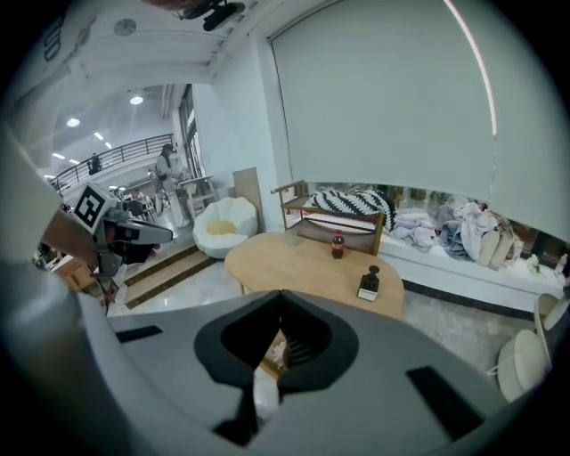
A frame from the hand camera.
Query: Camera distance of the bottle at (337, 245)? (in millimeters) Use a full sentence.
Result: The camera is separated from the bottle at (337, 245) by 644 millimeters.
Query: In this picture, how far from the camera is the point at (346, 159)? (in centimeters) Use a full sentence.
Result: From the viewpoint of this photo, the point at (346, 159) is 98.8 centimeters away.
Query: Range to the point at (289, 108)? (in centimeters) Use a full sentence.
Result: From the viewpoint of this photo, the point at (289, 108) is 112.3 centimeters away.
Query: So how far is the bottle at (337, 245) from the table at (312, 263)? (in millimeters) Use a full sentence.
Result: distance from the bottle at (337, 245) to the table at (312, 263) is roughly 165 millimeters
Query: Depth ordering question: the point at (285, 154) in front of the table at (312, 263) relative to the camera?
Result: no
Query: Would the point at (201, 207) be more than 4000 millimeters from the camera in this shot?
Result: no
